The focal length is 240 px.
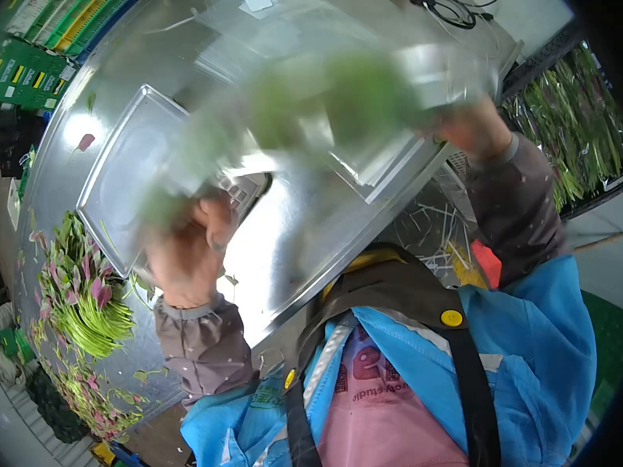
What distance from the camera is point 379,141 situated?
1.444 ft

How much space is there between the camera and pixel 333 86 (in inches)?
16.41

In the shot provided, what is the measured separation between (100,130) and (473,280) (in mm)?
1909

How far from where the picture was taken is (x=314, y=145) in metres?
0.44

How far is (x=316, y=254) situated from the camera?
472mm

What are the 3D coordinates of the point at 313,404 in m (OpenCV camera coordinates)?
(0.006, 0.153, 0.176)

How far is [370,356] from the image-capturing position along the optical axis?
202 millimetres

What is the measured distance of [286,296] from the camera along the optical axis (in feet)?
1.57

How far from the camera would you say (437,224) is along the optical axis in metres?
1.22

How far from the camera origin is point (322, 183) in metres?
0.46

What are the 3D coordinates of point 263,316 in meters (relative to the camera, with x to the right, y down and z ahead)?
(-0.101, 0.179, 0.488)

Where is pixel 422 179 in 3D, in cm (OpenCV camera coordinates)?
(21.8, -10.5, 42.3)

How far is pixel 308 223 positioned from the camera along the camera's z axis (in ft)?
1.54

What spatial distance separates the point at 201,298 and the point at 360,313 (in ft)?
0.54
